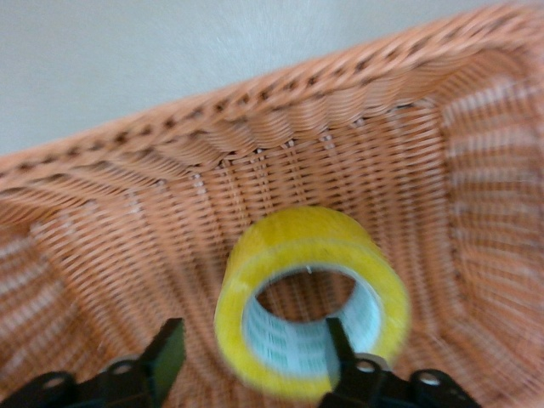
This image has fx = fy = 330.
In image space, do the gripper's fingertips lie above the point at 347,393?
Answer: yes
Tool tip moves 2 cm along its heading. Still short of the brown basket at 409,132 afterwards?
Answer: yes
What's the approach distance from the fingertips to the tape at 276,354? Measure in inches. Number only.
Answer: 1.8
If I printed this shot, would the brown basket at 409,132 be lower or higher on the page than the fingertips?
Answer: higher
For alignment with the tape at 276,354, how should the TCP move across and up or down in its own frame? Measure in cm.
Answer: right 1.2 / down 3.8
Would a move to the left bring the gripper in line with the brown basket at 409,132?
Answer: no
